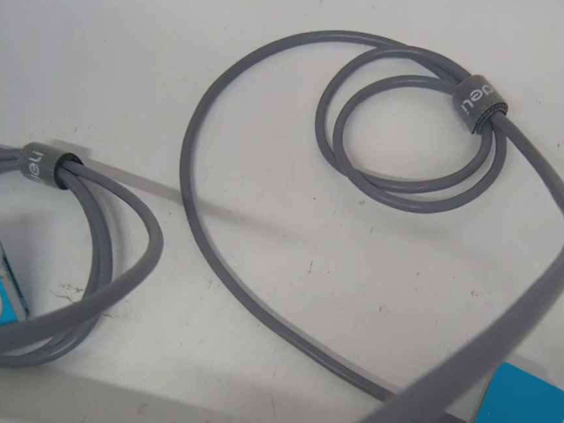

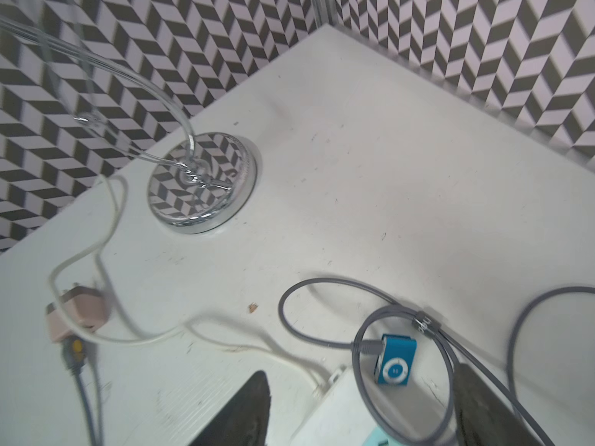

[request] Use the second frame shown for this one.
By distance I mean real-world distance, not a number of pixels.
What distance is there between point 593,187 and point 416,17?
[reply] 310 millimeters
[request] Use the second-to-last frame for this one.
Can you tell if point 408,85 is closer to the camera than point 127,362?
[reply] no
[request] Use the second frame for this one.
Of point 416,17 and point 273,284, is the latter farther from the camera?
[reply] no
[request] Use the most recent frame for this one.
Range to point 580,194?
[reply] 248 millimeters
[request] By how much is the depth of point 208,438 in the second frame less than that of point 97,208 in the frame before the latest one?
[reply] 145 millimeters
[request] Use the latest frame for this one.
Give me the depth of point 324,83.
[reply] 448 millimeters
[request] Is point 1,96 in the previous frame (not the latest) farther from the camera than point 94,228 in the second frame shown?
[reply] no
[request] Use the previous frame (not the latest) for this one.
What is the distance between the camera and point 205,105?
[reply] 245 millimeters
